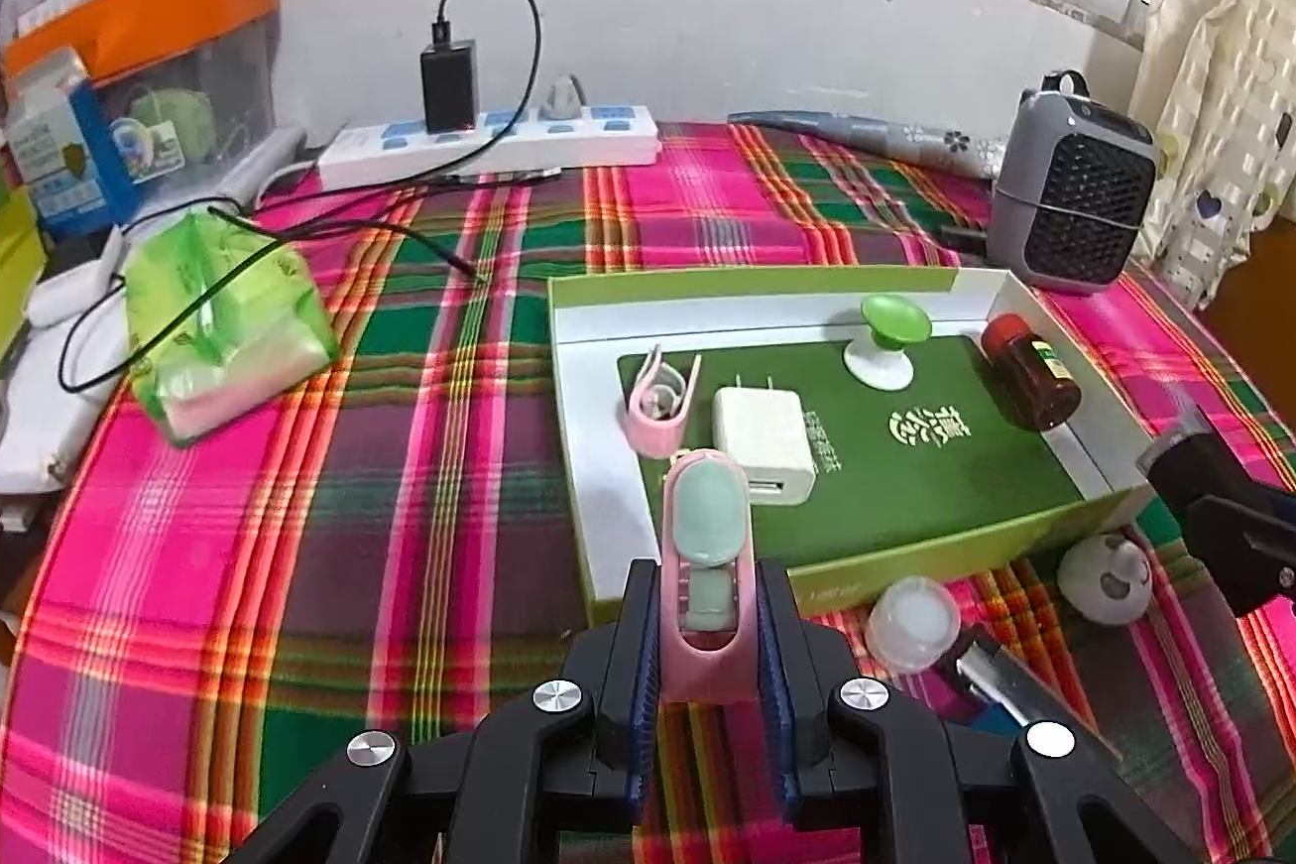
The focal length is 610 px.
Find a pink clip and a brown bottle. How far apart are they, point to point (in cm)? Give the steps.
Pink clip: at (660, 396), depth: about 23.0 cm
Brown bottle: at (1040, 392), depth: about 24.2 cm
Gap across the image: about 16.7 cm
Depth gap = 24.2 - 23.0 = 1.2 cm
Distance = sqrt(gap across the image^2 + depth gap^2) = sqrt(16.7^2 + 1.2^2) = 16.7 cm
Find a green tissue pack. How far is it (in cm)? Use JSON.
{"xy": [264, 333], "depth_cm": 20.3}
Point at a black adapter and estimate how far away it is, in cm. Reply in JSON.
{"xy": [445, 61], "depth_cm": 34.6}
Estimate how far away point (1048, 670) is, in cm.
17.5
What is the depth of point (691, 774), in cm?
14.8
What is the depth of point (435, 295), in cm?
28.5
